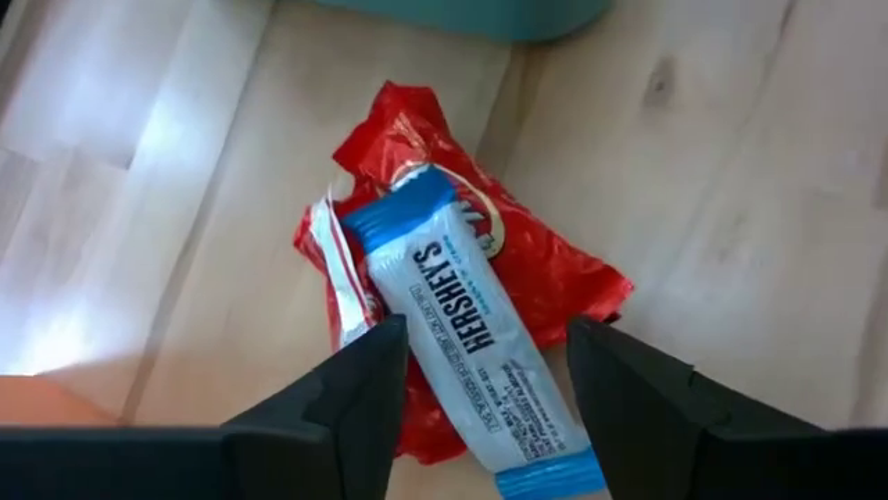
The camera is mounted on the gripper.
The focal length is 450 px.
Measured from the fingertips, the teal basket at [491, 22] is 88 mm away.
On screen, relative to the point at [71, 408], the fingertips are higher.
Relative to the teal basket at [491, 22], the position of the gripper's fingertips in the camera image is lower.
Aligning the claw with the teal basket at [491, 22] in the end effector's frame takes 2 mm to the right and 74 mm up.
